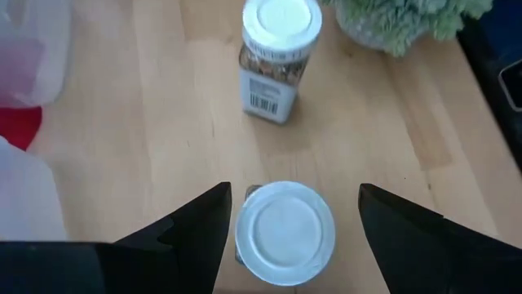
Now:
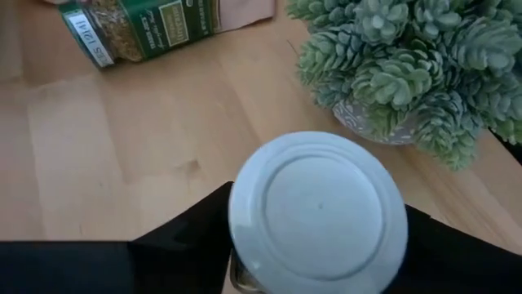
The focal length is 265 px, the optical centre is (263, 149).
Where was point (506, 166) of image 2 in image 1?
[465, 92]
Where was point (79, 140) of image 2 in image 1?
[162, 15]
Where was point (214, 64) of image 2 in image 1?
out of view
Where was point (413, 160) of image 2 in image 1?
[390, 73]
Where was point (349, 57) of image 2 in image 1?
out of view
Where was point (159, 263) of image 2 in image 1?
on the gripper
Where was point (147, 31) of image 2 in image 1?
out of view
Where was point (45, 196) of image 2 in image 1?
[140, 44]
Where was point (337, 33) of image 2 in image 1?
out of view
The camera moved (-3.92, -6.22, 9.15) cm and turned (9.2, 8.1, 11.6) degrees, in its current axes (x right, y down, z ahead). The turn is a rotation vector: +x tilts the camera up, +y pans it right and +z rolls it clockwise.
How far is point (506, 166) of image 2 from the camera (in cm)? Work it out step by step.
In image 1: (465, 92)
Lens distortion: small
Corrected for the turn = (465, 92) rotated by (-9.2, -8.1, -11.6) degrees = (397, 107)
Disparity in x = 397 − 506 = -109 px
Pixels from centre = 397 − 263 = 134 px
Depth = (focal length × move right − pixels from centre × move ahead) ÷ disparity = (265 × (-3.92) − 134 × 9.15) ÷ (-109) = (-1038.8 − 1226.1) ÷ (-109) = -2264.9 ÷ (-109) = 20.8 cm
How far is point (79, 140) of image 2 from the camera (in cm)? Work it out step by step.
In image 1: (162, 15)
Lens distortion: small
Corrected for the turn = (162, 15) rotated by (-9.2, -8.1, -11.6) degrees = (103, 84)
Disparity in y = 84 − 140 = -56 px
Pixels from centre = 84 − 149 = -65 px
Depth = (focal length × move down − pixels from centre × move ahead) ÷ disparity = (265 × (-6.22) − (-65) × 9.15) ÷ (-56) = (-1648.3 − (-594.75)) ÷ (-56) = -1053.55 ÷ (-56) = 18.8 cm
